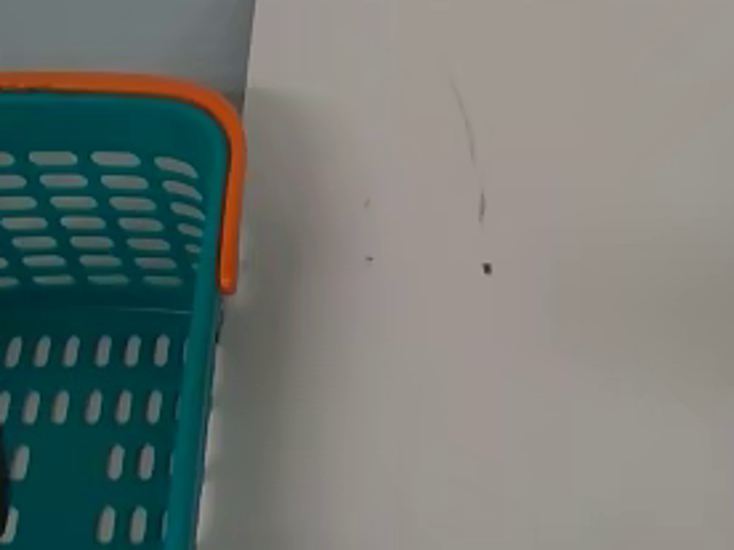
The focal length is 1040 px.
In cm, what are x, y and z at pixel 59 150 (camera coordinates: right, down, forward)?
(-16.2, -6.6, 56.4)

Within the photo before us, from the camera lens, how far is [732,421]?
0.46 meters

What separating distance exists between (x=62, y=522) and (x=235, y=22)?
33.2cm

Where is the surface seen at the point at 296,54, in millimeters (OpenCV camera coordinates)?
(-38, -122, 582)

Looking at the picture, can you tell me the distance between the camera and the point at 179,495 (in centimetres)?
39.4

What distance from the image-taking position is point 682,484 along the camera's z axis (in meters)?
0.45

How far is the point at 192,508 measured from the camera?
400 mm

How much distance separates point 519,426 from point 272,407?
0.372 feet

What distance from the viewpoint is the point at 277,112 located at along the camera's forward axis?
56.3 cm

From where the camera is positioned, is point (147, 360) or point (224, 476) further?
point (147, 360)

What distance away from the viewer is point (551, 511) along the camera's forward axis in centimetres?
44.7

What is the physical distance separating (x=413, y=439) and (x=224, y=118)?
6.73 inches

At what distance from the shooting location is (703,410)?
464mm

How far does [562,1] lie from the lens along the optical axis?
1.931ft

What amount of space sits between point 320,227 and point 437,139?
79 mm

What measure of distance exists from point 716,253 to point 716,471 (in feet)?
0.37

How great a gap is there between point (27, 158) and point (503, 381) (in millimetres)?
283

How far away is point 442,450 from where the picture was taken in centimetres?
46.4

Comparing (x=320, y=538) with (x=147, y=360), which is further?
(x=147, y=360)

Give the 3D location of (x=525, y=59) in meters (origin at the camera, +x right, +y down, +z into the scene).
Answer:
(0.088, -0.119, 0.569)
